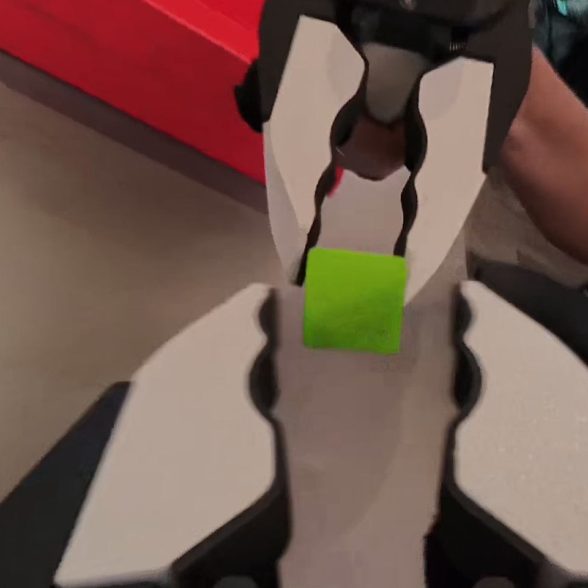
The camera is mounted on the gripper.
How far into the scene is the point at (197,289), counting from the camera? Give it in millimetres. Approximately 355mm.
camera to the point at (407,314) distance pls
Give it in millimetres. Approximately 421mm.
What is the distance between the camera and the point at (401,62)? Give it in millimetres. Approximately 202mm.
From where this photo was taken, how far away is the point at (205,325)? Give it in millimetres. Approximately 111mm.
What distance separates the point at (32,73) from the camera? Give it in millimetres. Approximately 394mm.
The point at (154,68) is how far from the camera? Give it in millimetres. Approximately 361mm.
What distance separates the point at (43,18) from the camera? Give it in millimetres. Approximately 357mm.
